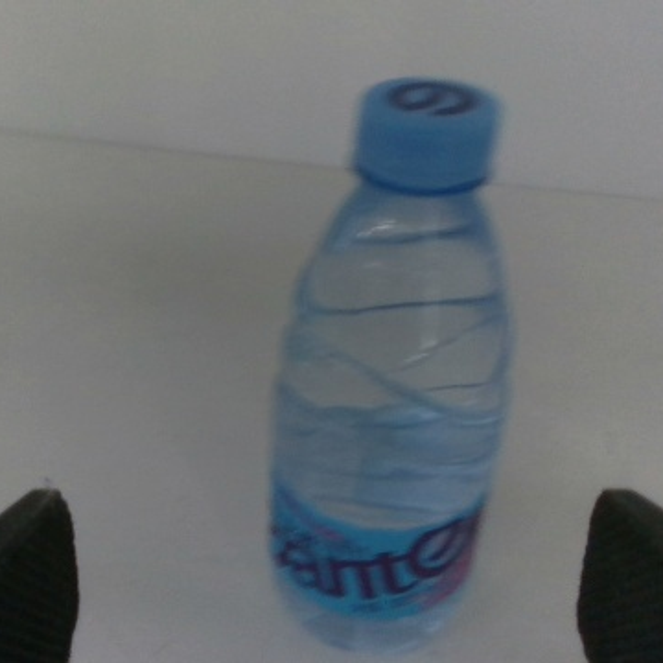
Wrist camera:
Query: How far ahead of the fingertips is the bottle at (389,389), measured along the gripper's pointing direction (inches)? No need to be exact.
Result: The bottle at (389,389) lies ahead of the gripper tips, along the gripper axis, by 4 in.
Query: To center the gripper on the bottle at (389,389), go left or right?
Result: To reach the bottle at (389,389), the hand has to go right.
